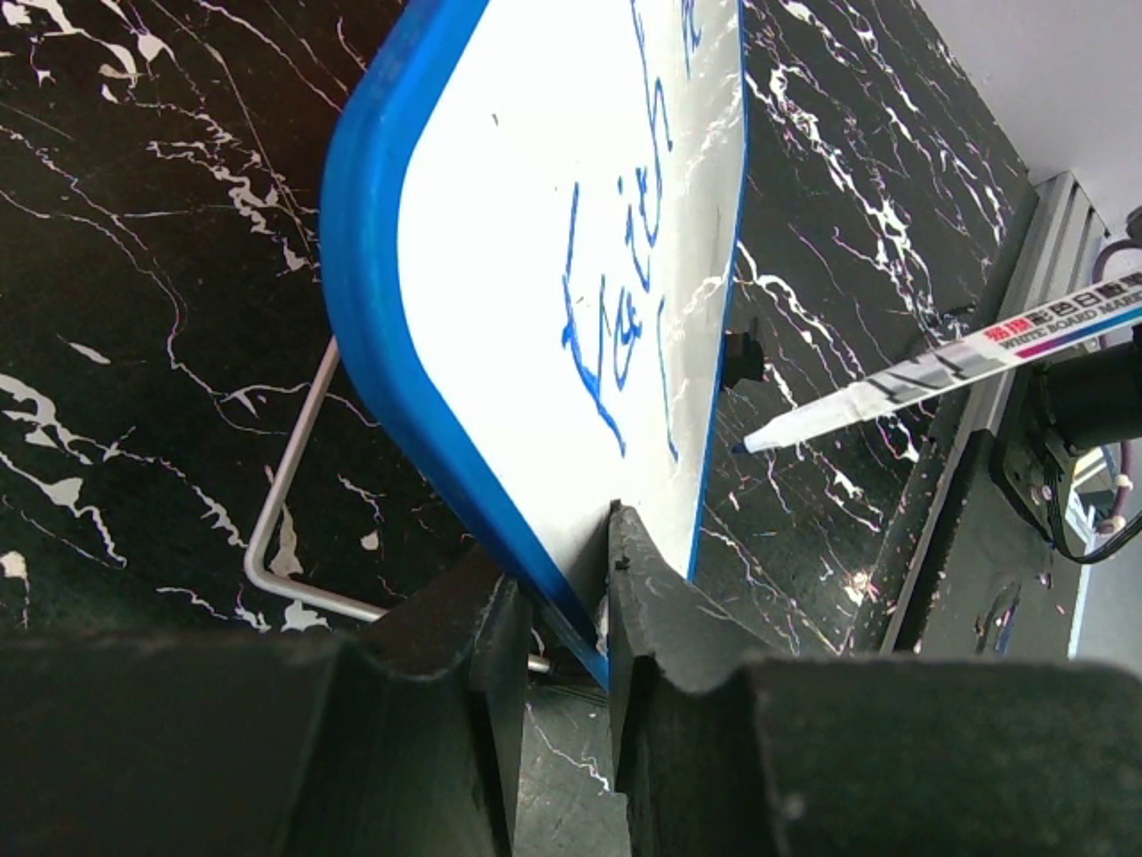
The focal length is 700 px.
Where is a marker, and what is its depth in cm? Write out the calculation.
Pixel: (893, 384)
Edges: (939, 347), (955, 388)
Span in pixels = √((955 − 939)² + (388 − 347)²) = 44 px
True span ≈ 1.0 cm
Distance from the camera = focal length × true span / span in pixels = 700 × 1.0 / 44 = 15.9 cm
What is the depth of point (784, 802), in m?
0.029
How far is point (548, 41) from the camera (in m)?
0.099
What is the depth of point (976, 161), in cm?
55.5
